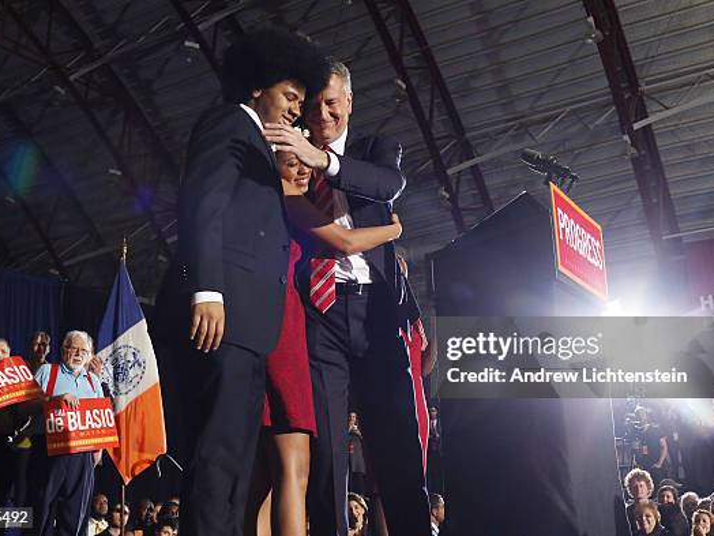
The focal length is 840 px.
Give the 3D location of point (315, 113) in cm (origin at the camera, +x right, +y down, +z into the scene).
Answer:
(-11, -41, 221)

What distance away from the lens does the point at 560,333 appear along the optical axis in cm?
286

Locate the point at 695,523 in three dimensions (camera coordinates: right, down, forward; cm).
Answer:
(225, 169, 558)

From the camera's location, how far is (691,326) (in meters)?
4.16

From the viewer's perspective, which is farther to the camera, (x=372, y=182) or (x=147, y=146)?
(x=147, y=146)

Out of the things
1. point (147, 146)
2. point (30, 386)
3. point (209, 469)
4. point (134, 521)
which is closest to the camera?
point (209, 469)

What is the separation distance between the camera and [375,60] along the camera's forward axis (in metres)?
12.0

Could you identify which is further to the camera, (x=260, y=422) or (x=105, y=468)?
(x=105, y=468)

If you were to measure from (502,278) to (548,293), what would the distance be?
247 mm

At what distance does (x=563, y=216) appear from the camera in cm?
297

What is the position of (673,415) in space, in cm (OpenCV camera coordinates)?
(378, 176, 1003)

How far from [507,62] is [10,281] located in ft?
24.3

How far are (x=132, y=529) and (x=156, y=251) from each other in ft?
20.7

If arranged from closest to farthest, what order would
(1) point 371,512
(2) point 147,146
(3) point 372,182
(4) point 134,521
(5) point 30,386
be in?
(3) point 372,182
(5) point 30,386
(1) point 371,512
(4) point 134,521
(2) point 147,146

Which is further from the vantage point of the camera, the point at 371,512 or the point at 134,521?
the point at 134,521

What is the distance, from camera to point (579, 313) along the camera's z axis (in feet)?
9.71

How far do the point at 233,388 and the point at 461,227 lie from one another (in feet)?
38.3

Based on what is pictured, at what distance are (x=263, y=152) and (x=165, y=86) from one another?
38.0 ft

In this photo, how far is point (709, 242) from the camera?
12.7m

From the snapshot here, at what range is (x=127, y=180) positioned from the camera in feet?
44.5

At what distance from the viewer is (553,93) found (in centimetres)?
1185

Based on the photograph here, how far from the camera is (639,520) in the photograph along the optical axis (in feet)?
17.9

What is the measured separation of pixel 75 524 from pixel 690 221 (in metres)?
10.7
